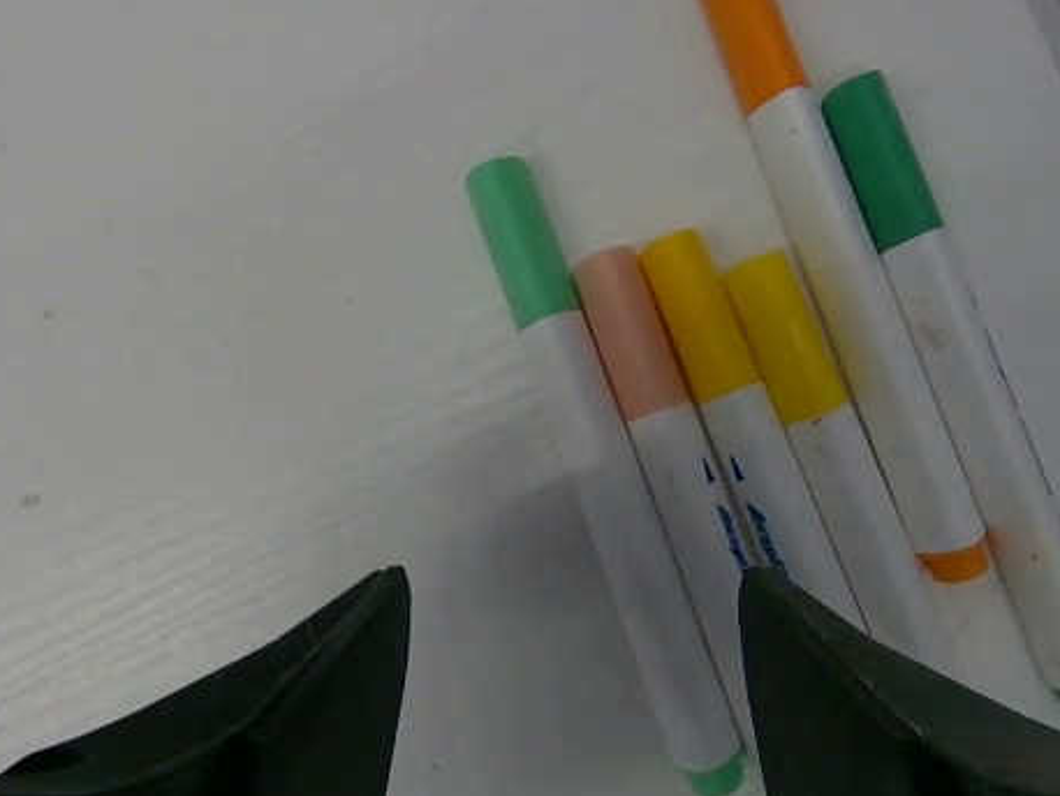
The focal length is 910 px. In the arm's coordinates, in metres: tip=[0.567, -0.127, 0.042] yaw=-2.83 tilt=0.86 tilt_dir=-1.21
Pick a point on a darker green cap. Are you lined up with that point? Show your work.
Darker green cap: pixel (882, 156)
Going straight down, the gripper lands at: (581, 528)
Gap right in the picture ≈ 0.053 m
Gap up in the picture ≈ 0.067 m
Picture right, in the arm's axes = (cos(yaw), sin(yaw)) = (cos(-2.83), sin(-2.83)) = (-0.952, -0.307)
Picture up, in the arm's axes = (-sin(yaw), cos(yaw)) = (0.307, -0.952)
Move = gap right * picture right + gap up * picture up = 0.053 * (-0.952, -0.307) + 0.067 * (0.307, -0.952) = (-0.030, -0.080) m
New position = tip + move = (0.567, -0.127) + (-0.030, -0.080) = (0.537, -0.207) m
Distance to move = sqrt((-0.030)^2 + (-0.080)^2) = 0.085 m
Lined up (within 0.02 m)? 0.085 >= 0.02, so no
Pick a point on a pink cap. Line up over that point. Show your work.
Pink cap: pixel (621, 325)
Going straight down, the gripper lands at: (581, 528)
Gap right in the picture ≈ 0.008 m
Gap up in the picture ≈ 0.037 m
Picture right, in the arm's axes = (cos(yaw), sin(yaw)) = (cos(-2.83), sin(-2.83)) = (-0.952, -0.307)
Picture up, in the arm's axes = (-sin(yaw), cos(yaw)) = (0.307, -0.952)
Move = gap right * picture right + gap up * picture up = 0.008 * (-0.952, -0.307) + 0.037 * (0.307, -0.952) = (0.004, -0.038) m
New position = tip + move = (0.567, -0.127) + (0.004, -0.038) = (0.571, -0.165) m
Distance to move = sqrt(0.004^2 + (-0.038)^2) = 0.038 m
Lined up already (within 0.02 m)? 0.038 >= 0.02, so no
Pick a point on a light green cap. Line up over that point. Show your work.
Light green cap: pixel (503, 211)
Going straight down, the gripper lands at: (581, 528)
Gap right in the picture ≈ -0.013 m
Gap up in the picture ≈ 0.058 m
Picture right, in the arm's axes = (cos(yaw), sin(yaw)) = (cos(-2.83), sin(-2.83)) = (-0.952, -0.307)
Picture up, in the arm's axes = (-sin(yaw), cos(yaw)) = (0.307, -0.952)
Move = gap right * picture right + gap up * picture up = -0.013 * (-0.952, -0.307) + 0.058 * (0.307, -0.952) = (0.030, -0.051) m
New position = tip + move = (0.567, -0.127) + (0.030, -0.051) = (0.597, -0.178) m
Distance to move = sqrt(0.030^2 + (-0.051)^2) = 0.059 m
Lined up already (within 0.02 m)? 0.059 >= 0.02, so no
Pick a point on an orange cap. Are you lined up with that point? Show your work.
Orange cap: pixel (748, 19)
Going straight down, the gripper lands at: (581, 528)
Gap right in the picture ≈ 0.030 m
Gap up in the picture ≈ 0.091 m
Picture right, in the arm's axes = (cos(yaw), sin(yaw)) = (cos(-2.83), sin(-2.83)) = (-0.952, -0.307)
Picture up, in the arm's axes = (-sin(yaw), cos(yaw)) = (0.307, -0.952)
Move = gap right * picture right + gap up * picture up = 0.030 * (-0.952, -0.307) + 0.091 * (0.307, -0.952) = (-0.001, -0.096) m
New position = tip + move = (0.567, -0.127) + (-0.001, -0.096) = (0.566, -0.223) m
Distance to move = sqrt((-0.001)^2 + (-0.096)^2) = 0.096 m
Lined up (within 0.02 m)? 0.096 >= 0.02, so no
